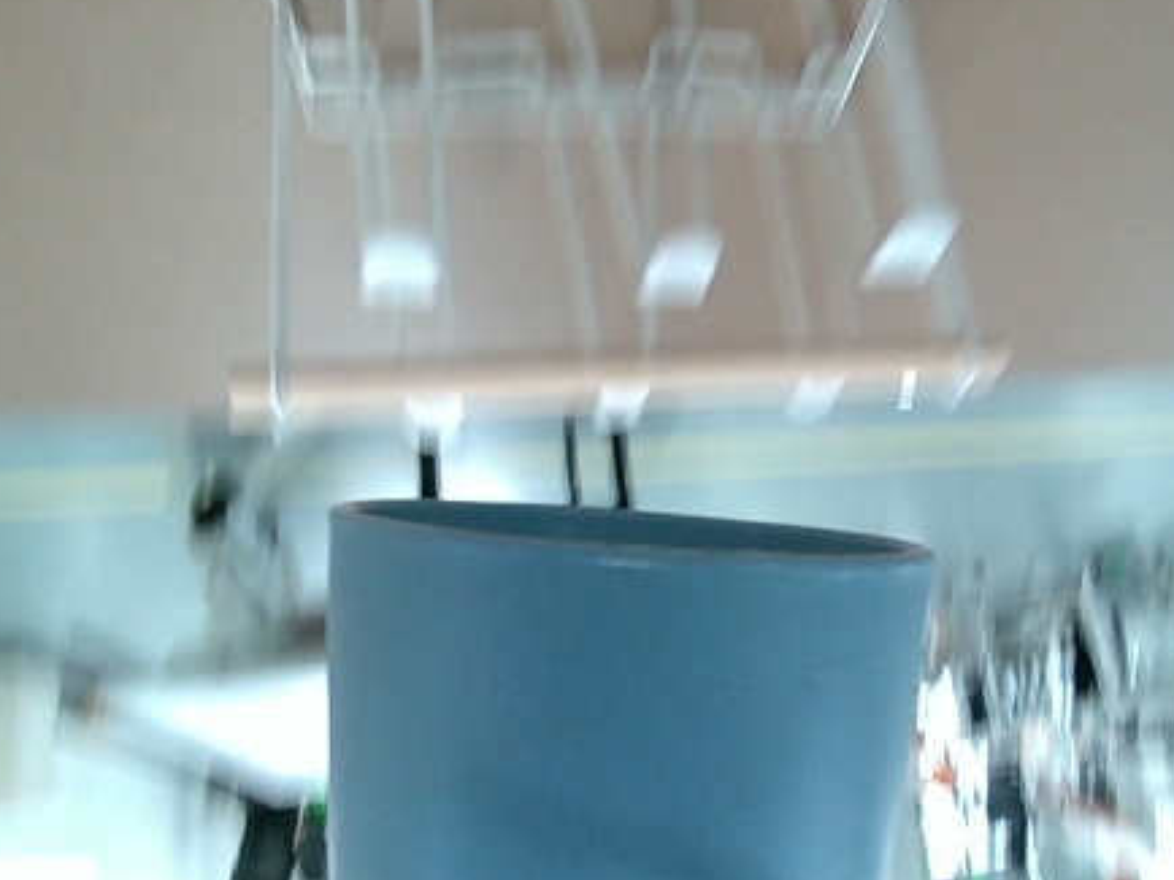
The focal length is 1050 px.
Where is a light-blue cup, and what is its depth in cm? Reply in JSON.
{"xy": [631, 821], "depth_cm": 10.9}
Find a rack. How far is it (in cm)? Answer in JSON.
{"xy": [591, 66], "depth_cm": 43.0}
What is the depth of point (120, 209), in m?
0.48
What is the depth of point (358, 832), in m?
0.12
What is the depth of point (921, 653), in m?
0.13
